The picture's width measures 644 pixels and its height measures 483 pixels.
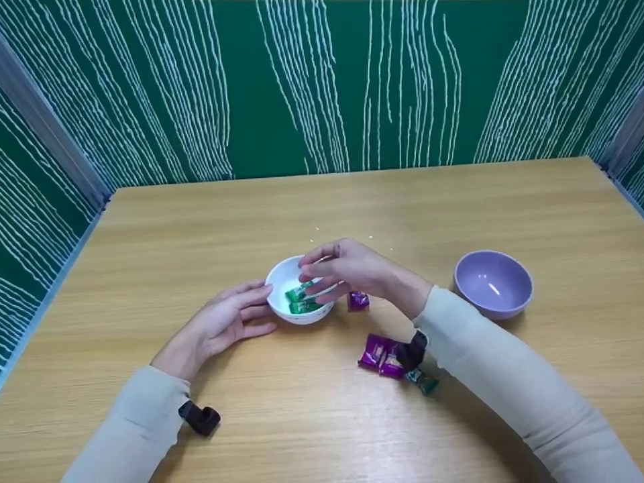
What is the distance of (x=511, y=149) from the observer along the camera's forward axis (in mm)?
784

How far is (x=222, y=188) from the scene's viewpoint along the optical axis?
32.60 inches

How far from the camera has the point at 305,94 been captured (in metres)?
0.693

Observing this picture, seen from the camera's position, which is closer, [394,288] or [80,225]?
[394,288]

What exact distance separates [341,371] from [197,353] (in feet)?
0.647

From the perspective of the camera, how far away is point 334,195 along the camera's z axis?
0.777m

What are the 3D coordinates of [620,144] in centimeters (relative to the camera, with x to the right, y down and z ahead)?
(67.2, -21.8, 75.2)

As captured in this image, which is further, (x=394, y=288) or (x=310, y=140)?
(x=310, y=140)

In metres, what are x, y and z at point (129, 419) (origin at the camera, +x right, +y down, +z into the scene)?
(-0.211, 0.195, 0.403)

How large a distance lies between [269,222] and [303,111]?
9.23 inches

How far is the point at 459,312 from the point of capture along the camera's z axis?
1.308 ft

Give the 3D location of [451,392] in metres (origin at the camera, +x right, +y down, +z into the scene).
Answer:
(0.175, 0.204, 0.466)

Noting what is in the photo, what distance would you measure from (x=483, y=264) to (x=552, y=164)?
42.8 cm

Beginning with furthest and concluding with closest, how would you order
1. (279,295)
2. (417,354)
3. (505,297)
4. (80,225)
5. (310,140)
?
(80,225) → (310,140) → (279,295) → (505,297) → (417,354)

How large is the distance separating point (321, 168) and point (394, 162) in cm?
16.7

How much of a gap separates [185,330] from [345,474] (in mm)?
266

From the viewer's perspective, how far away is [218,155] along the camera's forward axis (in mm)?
802

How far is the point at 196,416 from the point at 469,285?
1.384ft

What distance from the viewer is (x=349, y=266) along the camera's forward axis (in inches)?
18.01

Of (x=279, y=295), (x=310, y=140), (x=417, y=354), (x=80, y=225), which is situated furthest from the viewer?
(x=80, y=225)

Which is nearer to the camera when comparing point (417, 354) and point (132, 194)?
point (417, 354)

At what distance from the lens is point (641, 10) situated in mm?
577

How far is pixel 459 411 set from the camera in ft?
1.488
